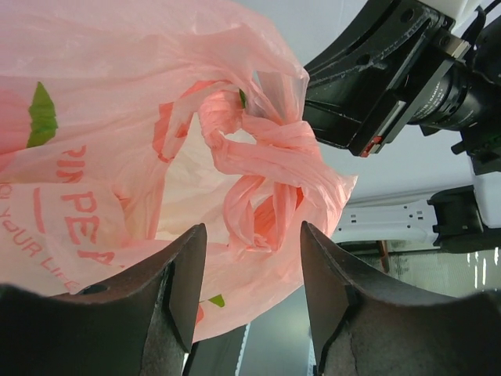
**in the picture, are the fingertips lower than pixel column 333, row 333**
no

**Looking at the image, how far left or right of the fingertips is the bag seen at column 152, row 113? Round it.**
left: 0.06 metres

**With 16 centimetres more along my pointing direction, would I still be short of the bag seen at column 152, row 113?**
no

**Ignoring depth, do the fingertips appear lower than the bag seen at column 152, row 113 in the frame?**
yes

